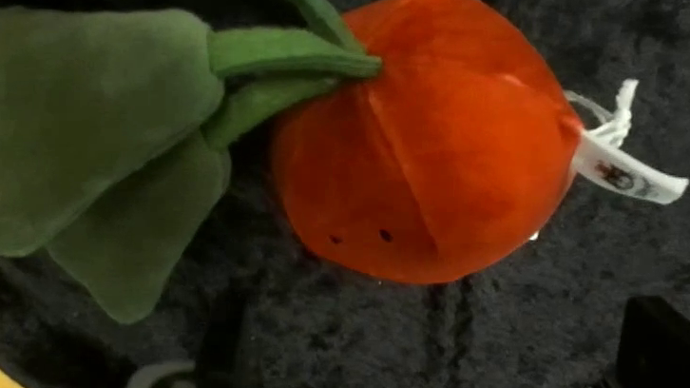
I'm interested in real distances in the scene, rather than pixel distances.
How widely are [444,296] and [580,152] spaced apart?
107 mm

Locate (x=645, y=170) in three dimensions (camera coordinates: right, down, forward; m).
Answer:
(0.067, -0.005, 0.160)

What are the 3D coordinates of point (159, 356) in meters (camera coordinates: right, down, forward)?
(-0.066, 0.058, 0.243)

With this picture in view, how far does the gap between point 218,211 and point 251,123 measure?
7.9 centimetres

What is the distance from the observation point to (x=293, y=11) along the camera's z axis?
165 mm

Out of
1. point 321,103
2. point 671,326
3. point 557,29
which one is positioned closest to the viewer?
point 671,326

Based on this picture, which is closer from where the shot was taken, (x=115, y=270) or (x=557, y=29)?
(x=115, y=270)

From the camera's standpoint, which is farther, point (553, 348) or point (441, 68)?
point (553, 348)

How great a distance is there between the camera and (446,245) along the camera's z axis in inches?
6.54

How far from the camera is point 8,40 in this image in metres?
0.156

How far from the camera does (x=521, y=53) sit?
165 millimetres

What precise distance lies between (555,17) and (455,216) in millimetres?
97

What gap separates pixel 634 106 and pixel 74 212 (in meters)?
0.185

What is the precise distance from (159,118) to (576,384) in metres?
0.221

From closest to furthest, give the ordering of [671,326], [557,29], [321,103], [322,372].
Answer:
[671,326], [321,103], [557,29], [322,372]

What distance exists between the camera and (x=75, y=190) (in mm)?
157

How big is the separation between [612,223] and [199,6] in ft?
0.550

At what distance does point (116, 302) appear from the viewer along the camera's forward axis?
19.1cm

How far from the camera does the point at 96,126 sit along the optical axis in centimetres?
15.1

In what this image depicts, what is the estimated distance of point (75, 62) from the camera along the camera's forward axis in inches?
5.92

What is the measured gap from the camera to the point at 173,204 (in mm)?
168

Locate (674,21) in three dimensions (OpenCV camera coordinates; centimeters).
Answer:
(10.6, -5.5, 23.5)

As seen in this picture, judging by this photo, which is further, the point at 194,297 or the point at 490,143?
the point at 194,297
